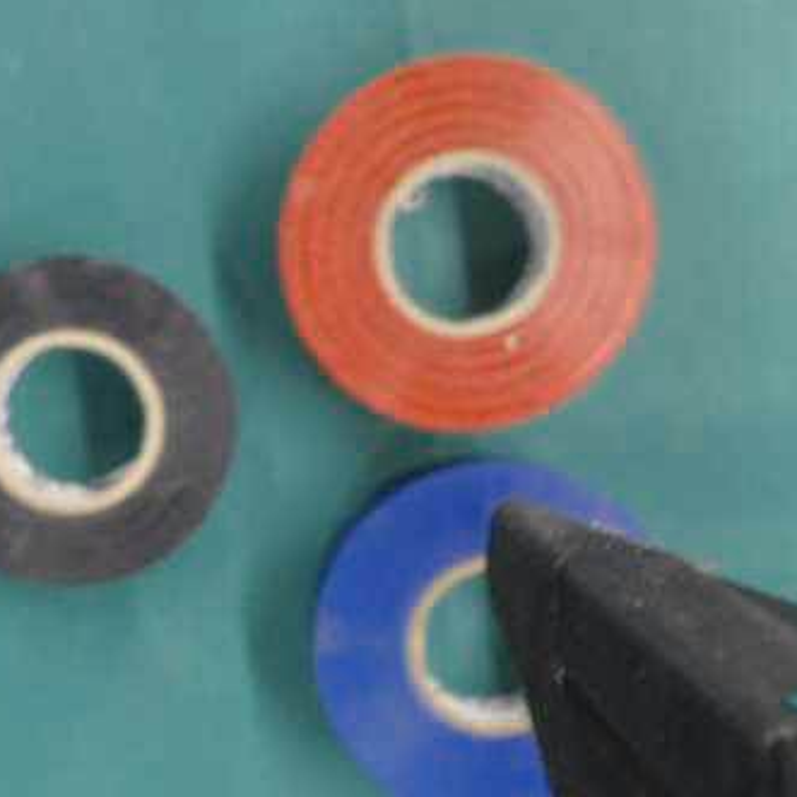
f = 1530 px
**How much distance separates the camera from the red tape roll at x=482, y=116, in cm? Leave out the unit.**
30.7

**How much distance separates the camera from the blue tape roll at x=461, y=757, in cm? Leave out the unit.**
31.9

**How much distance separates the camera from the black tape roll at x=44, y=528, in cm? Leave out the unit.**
31.7

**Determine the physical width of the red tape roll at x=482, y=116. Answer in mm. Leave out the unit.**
76

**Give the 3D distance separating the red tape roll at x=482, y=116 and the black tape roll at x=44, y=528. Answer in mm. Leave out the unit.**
122

